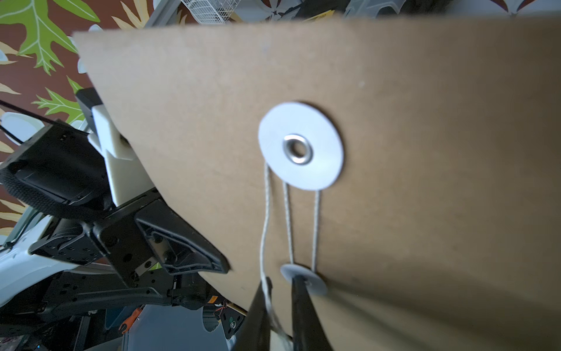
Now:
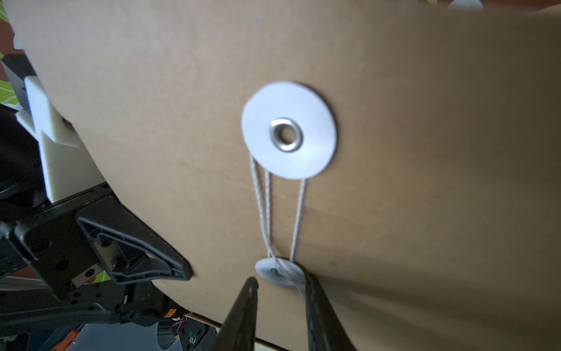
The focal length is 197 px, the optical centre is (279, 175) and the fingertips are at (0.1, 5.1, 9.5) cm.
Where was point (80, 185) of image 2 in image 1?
[136, 190]
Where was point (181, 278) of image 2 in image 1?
[220, 271]
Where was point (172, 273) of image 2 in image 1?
[212, 266]
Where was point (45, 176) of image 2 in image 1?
[111, 185]
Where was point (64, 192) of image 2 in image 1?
[125, 197]
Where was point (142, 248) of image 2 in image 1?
[187, 244]
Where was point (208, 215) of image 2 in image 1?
[239, 217]
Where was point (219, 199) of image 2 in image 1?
[247, 203]
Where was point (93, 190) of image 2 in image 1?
[146, 195]
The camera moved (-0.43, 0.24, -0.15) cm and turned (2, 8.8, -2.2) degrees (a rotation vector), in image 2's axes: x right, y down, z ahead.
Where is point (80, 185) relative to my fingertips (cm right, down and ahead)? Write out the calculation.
Same point in image 1: (136, 190)
Lens distortion: small
With the camera's turn undone = (136, 190) rotated by (-2, -8.8, 2.2) degrees = (82, 193)
Parallax in y = 193 - 185 = 8 px, too small to triangulate
Estimated depth: about 14.1 cm
Right of the camera = (x - centre x) * depth / focal length = (80 - 279) * 14.1 / 197 = -14.2 cm
Down from the camera = (y - centre y) * depth / focal length = (185 - 175) * 14.1 / 197 = 0.7 cm
Offset = (right, down, depth) - fingertips = (-14.2, 0.7, 14.1) - (0.1, 5.1, 9.5) = (-14.3, -4.4, 4.6) cm
Between the fingers? no
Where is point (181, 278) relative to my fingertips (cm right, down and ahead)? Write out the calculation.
Same point in image 1: (220, 271)
Lens distortion: small
With the camera's turn undone = (220, 271) rotated by (-2, -8.8, 2.2) degrees = (179, 283)
Parallax in y = 283 - 278 = 5 px, too small to triangulate
Estimated depth: about 12.8 cm
Right of the camera: about -6.4 cm
Down from the camera: about 6.3 cm
Offset = (right, down, depth) - fingertips = (-6.4, 6.3, 12.8) - (0.1, 5.1, 9.5) = (-6.5, 1.2, 3.3) cm
Between the fingers? no
